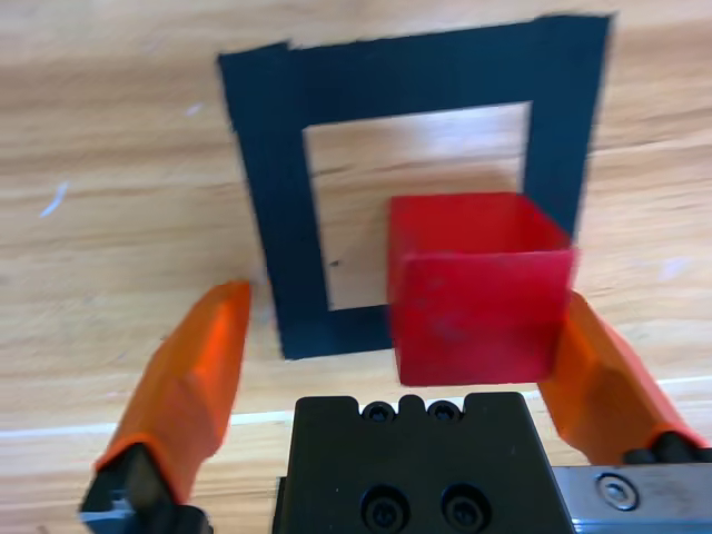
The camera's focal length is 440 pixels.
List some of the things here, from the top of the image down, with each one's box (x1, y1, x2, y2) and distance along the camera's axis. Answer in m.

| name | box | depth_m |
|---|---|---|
| black tape square | [218, 16, 611, 358] | 0.115 |
| red cube | [387, 192, 575, 386] | 0.100 |

